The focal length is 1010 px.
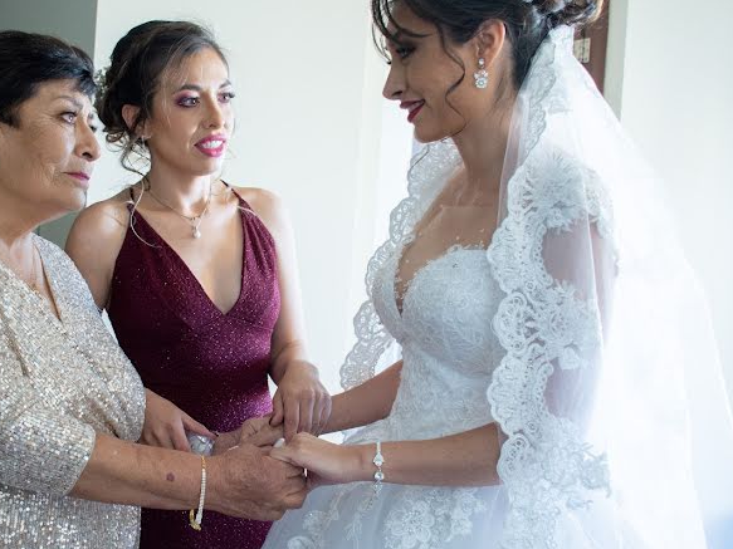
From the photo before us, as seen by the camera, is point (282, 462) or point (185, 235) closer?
point (282, 462)

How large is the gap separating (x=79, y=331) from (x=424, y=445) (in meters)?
0.58

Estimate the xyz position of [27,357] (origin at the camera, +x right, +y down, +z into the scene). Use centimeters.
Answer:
(-50, 12, 147)

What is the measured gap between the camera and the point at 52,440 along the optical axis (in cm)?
141

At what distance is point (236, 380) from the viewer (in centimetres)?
219

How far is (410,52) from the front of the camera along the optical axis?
5.51 feet

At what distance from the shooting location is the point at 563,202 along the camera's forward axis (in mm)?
1484

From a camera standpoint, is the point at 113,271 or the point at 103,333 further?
the point at 113,271

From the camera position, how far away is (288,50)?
303cm

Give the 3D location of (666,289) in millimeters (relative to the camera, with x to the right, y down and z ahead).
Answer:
(468, 24, 1609)

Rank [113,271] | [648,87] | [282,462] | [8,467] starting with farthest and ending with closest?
[648,87]
[113,271]
[282,462]
[8,467]

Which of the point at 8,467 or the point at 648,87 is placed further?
the point at 648,87

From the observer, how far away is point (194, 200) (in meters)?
2.27

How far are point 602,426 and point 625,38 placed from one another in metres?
3.04

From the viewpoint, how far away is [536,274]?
4.84 feet

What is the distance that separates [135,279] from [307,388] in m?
0.46

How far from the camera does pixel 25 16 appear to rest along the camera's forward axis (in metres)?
3.34

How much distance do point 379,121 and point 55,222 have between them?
1099mm

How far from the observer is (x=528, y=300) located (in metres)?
1.47

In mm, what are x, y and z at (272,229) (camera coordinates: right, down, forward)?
(-222, -106, 2372)

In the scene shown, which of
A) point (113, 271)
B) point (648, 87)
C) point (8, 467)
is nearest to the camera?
point (8, 467)

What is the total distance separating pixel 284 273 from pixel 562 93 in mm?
983

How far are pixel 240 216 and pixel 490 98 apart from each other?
32.6 inches
